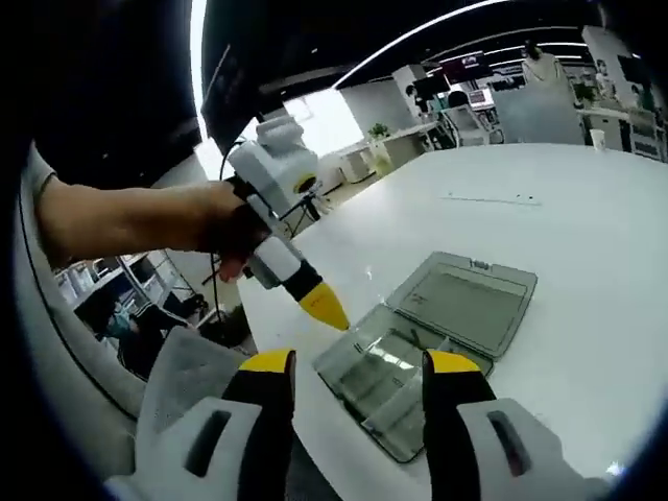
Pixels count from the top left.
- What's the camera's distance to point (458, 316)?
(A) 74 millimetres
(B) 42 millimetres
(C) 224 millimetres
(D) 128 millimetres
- C
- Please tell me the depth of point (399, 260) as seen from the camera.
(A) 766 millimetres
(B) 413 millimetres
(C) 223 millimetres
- B
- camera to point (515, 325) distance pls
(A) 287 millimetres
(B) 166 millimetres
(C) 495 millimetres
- B
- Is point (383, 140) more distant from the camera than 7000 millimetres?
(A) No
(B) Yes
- A
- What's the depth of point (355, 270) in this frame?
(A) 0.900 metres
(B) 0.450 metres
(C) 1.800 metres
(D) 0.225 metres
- B
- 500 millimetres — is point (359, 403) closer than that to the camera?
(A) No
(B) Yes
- B
